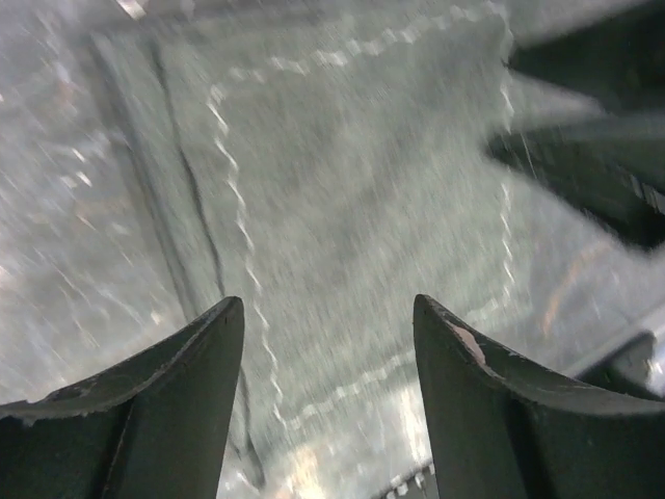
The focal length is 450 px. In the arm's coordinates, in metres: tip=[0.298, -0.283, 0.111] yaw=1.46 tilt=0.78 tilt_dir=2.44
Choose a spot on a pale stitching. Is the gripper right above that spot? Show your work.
Pale stitching: pixel (326, 59)
Spot straight below the gripper: (234, 243)
Gap right in the picture ~ 0.054 m
Gap up in the picture ~ 0.093 m
Picture right, in the arm's axes = (cos(yaw), sin(yaw)) = (cos(1.46), sin(1.46)) = (0.111, 0.994)
Picture up, in the arm's axes = (-sin(yaw), cos(yaw)) = (-0.994, 0.111)
Move = gap right * picture right + gap up * picture up = 0.054 * (0.111, 0.994) + 0.093 * (-0.994, 0.111) = (-0.086, 0.064) m
New position = tip + move = (0.298, -0.283) + (-0.086, 0.064) = (0.212, -0.219) m
Distance to move = sqrt((-0.086)**2 + 0.064**2) = 0.107 m
Lined up (within 0.02 m)? 0.107 >= 0.02, so no
